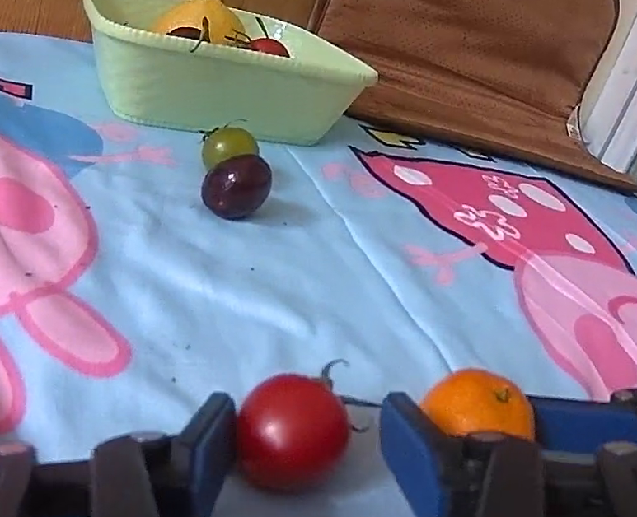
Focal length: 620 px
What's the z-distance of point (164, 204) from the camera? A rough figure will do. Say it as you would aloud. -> Twenty-five centimetres
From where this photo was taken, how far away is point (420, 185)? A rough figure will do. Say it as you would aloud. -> Thirty-seven centimetres
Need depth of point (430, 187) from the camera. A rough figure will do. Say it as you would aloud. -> Thirty-seven centimetres
